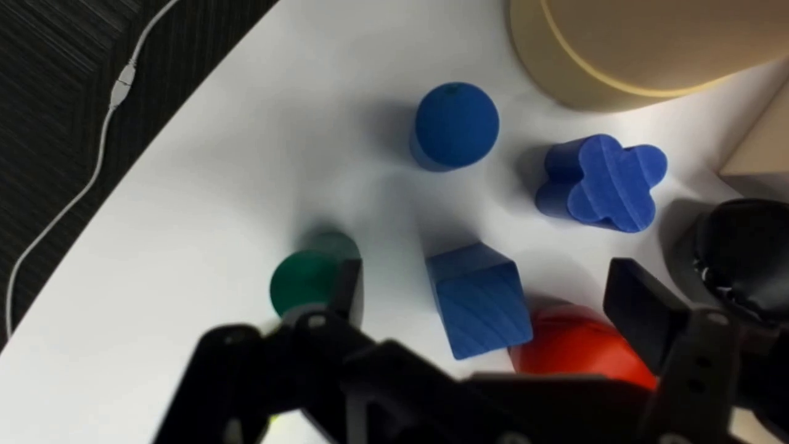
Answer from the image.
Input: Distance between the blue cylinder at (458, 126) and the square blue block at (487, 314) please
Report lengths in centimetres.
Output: 6.7 cm.
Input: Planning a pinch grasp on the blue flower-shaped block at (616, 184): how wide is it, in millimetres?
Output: 47 mm.
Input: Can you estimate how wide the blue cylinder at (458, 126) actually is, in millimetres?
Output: 29 mm.
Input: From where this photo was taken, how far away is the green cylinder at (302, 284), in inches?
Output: 6.4 in.
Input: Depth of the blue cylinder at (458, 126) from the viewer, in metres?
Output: 0.155 m.
